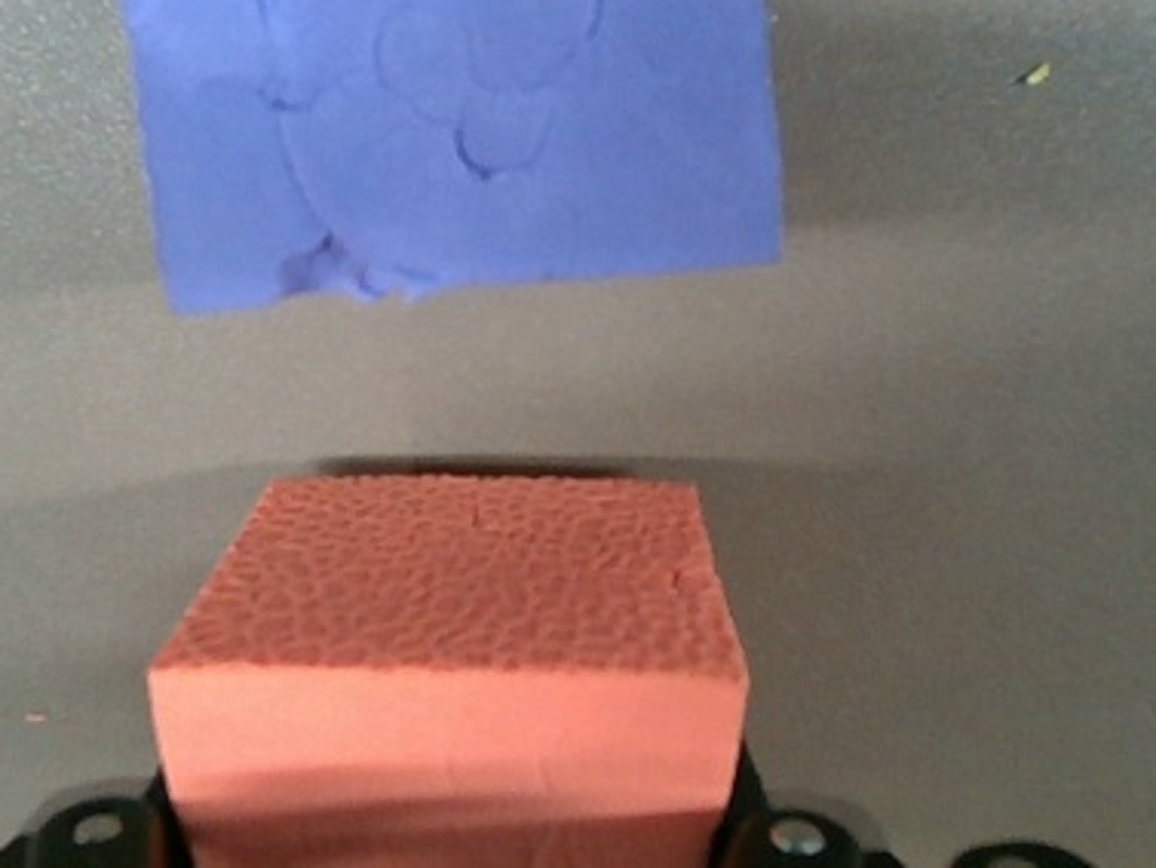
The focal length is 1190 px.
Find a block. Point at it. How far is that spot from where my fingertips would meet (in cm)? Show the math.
Where the fingertips would meet: at (474, 772), depth ≈ 16.4 cm
Block: at (449, 700), depth ≈ 11.7 cm
Ahead = object depth - fingertip depth = 11.7 - 16.4 = -4.7 cm
Right of the fingertips ≈ 0.0 cm
Down from the fingertips ≈ -2.5 cm
Straight-line distance = sqrt(ahead^2 + right^2 + down^2) = sqrt((-4.7)^2 + 0.0^2 + (-2.5)^2) = 5.3 cm
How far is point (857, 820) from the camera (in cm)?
19.0
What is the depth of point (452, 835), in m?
0.12
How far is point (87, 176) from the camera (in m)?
0.17
